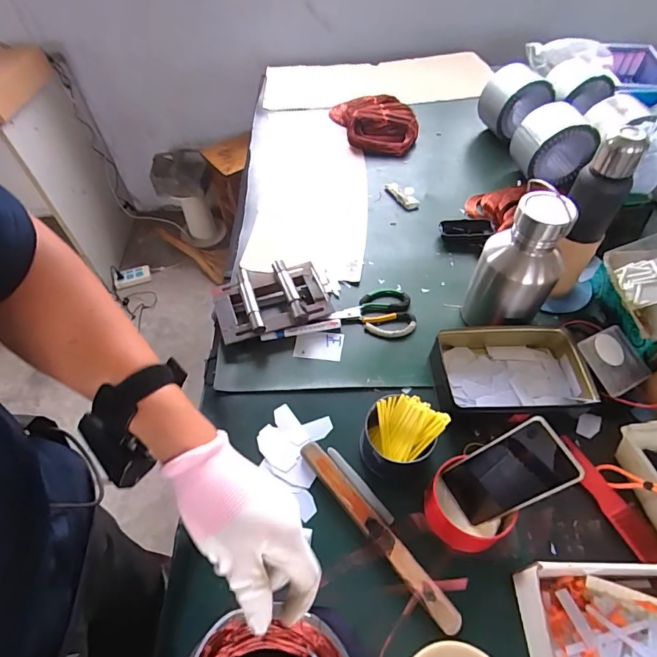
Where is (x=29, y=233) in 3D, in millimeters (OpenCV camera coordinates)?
(-228, -72, 319)

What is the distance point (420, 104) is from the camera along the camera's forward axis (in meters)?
1.283

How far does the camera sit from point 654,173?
2.585 feet

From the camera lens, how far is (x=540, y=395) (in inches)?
26.08

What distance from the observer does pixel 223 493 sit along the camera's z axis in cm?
30.3

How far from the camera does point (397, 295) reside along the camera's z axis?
80.6cm

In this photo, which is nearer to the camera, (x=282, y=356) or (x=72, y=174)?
(x=282, y=356)

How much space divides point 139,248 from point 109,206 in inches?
8.66

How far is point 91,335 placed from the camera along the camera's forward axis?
1.078ft

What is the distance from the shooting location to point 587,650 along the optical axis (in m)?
0.451

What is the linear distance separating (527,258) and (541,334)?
0.142m

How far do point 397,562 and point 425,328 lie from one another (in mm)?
385

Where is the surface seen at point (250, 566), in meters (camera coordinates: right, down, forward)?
(-0.056, 0.170, 0.300)

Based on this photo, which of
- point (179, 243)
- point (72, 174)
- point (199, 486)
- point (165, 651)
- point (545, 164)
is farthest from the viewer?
point (179, 243)

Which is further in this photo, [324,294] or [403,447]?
[324,294]

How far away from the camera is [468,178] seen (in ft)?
3.655

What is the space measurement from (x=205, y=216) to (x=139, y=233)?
32.8cm

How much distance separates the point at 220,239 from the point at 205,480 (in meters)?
1.804

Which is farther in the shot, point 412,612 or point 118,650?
point 118,650

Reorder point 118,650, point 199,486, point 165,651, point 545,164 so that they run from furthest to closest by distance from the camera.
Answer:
point 545,164
point 118,650
point 165,651
point 199,486

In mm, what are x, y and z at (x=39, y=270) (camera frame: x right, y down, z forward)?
(-223, -44, 323)

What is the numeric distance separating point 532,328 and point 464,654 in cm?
47.9

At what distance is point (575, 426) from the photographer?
650 millimetres
